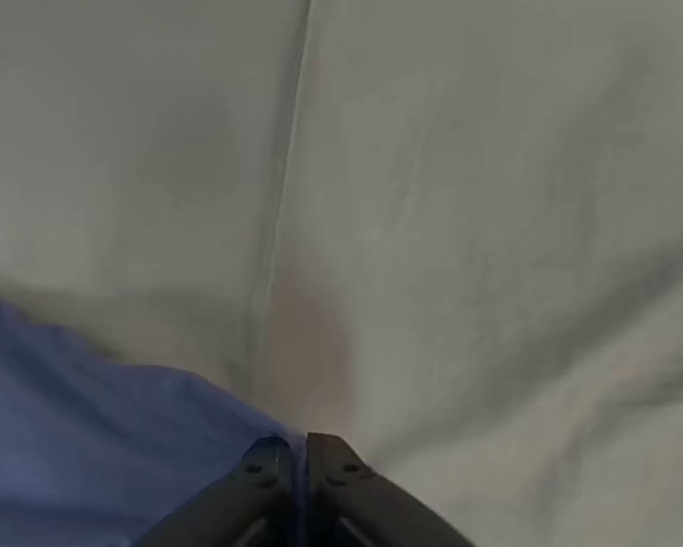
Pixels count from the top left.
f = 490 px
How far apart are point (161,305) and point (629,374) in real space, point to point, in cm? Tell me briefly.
The real-world distance between point (161,305) and point (629,374) is approximately 16.5 centimetres.

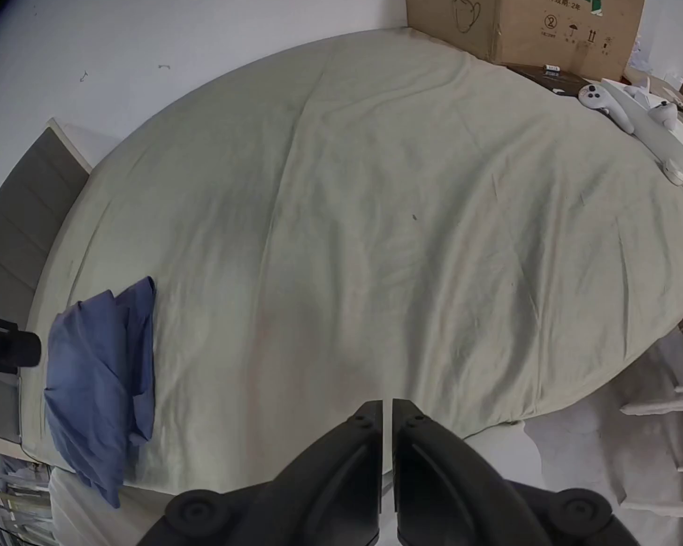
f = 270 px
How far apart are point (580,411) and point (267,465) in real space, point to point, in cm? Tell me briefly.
The real-world distance between point (580,411) and point (267,465) is approximately 72.8 centimetres.

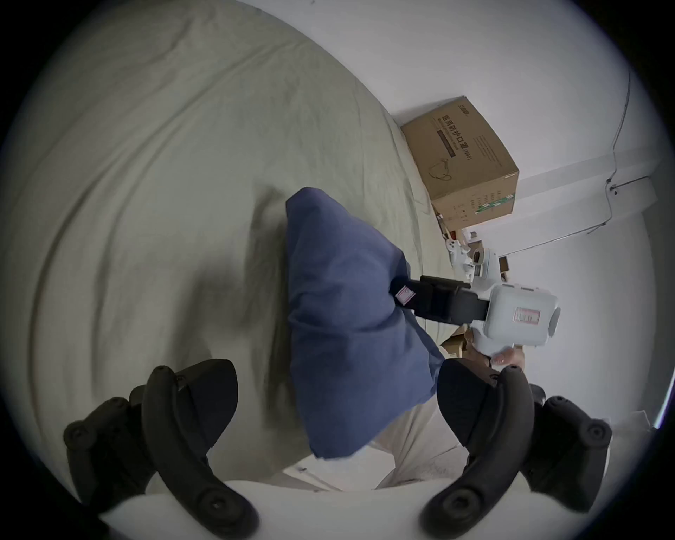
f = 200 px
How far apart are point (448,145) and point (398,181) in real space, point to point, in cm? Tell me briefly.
The real-world distance between point (448,145) and point (398,181) is approximately 69.1 centimetres.

